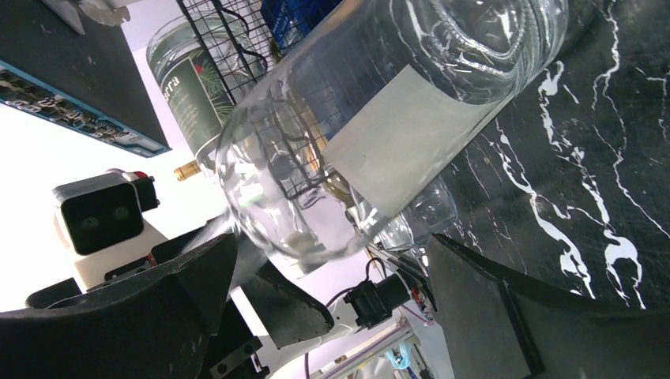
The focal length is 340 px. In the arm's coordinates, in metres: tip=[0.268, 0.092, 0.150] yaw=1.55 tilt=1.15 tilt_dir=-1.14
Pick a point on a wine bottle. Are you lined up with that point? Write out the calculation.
Wine bottle: pixel (396, 118)
Going straight down, the gripper lands at: (581, 108)
Offset right in the image: about -0.017 m
Offset up in the image: about 0.050 m (measured in the arm's xy plane; from this camera angle, the point appears below the landing spot)
Image right, in the arm's axes = (cos(yaw), sin(yaw)) = (cos(1.55), sin(1.55)) = (0.021, 1.000)
Image up, in the arm's axes = (-sin(yaw), cos(yaw)) = (-1.000, 0.021)
Move = offset right * image right + offset up * image up = -0.017 * (0.021, 1.000) + 0.050 * (-1.000, 0.021) = (-0.050, -0.016) m
Target = tip + move = (0.268, 0.092) + (-0.050, -0.016) = (0.218, 0.076) m
Length of the move = sqrt((-0.050)^2 + (-0.016)^2) = 0.052 m
Lined up (within 0.02 m)? 0.052 >= 0.02, so no
